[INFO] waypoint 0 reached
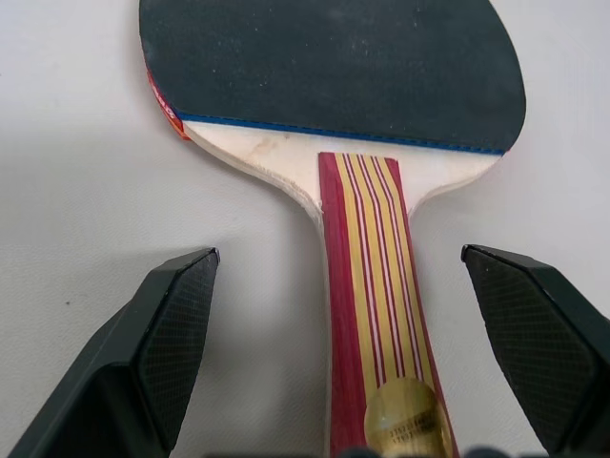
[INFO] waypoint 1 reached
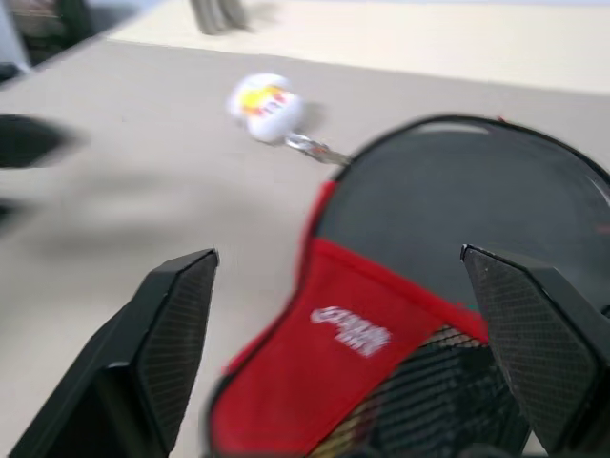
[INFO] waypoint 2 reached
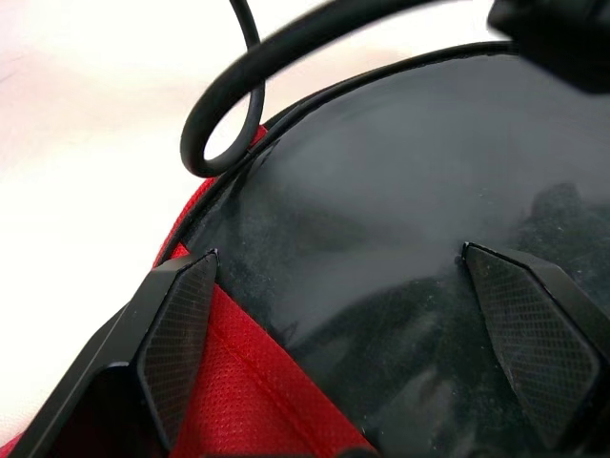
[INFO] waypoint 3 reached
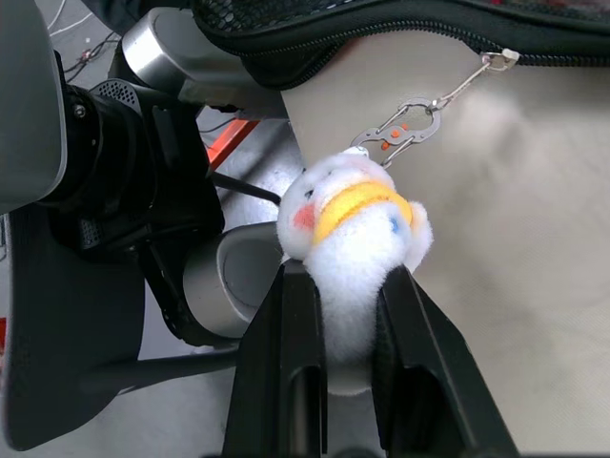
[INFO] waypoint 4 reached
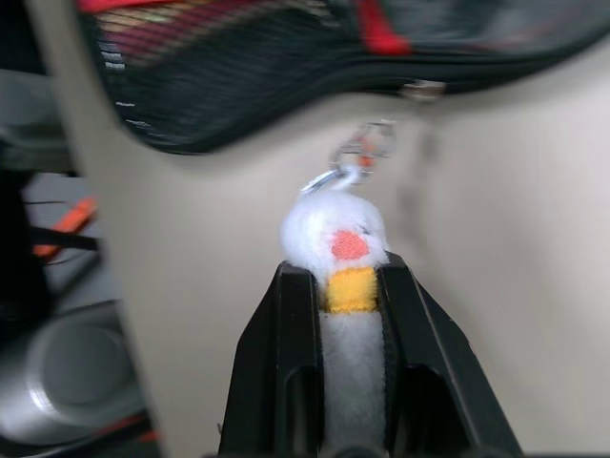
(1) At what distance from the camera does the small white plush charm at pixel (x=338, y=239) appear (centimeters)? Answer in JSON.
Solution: {"estimate_cm": 8.1}
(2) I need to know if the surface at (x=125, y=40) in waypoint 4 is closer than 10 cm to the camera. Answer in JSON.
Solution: {"estimate": false}
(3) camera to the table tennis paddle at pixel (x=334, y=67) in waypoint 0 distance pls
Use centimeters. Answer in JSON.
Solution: {"estimate_cm": 13.3}
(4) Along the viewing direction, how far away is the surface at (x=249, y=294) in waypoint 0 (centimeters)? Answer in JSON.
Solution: {"estimate_cm": 10.7}
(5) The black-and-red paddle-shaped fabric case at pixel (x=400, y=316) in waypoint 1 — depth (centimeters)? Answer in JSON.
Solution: {"estimate_cm": 18.5}
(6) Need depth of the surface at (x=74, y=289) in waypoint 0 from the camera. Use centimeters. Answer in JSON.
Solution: {"estimate_cm": 9.8}
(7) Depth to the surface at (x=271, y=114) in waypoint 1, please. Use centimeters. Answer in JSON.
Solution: {"estimate_cm": 31.7}
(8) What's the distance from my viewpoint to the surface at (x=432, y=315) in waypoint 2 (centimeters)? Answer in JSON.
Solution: {"estimate_cm": 9.8}
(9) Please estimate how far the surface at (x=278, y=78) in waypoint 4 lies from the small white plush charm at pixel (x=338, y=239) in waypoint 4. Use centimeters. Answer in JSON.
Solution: {"estimate_cm": 10.9}
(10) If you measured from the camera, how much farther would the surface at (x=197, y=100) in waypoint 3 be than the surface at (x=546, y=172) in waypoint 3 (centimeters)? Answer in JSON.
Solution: {"estimate_cm": 23.8}
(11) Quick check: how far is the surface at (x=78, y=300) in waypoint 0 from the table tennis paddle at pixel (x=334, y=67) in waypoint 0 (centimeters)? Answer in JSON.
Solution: {"estimate_cm": 10.9}
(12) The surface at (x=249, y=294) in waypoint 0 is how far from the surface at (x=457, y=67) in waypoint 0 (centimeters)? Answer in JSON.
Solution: {"estimate_cm": 12.1}
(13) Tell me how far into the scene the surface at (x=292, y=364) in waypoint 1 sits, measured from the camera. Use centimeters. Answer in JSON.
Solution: {"estimate_cm": 17.8}
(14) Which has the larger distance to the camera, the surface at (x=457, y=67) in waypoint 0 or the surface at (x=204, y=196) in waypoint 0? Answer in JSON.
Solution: {"estimate": "surface at (x=457, y=67) in waypoint 0"}
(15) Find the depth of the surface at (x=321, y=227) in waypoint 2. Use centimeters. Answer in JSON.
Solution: {"estimate_cm": 10.9}
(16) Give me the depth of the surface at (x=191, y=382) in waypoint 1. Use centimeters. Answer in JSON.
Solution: {"estimate_cm": 8.2}
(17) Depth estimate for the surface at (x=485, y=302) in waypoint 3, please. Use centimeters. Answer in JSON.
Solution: {"estimate_cm": 12.4}
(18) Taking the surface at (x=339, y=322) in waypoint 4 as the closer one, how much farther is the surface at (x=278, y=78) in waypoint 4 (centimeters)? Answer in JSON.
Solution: {"estimate_cm": 9.2}
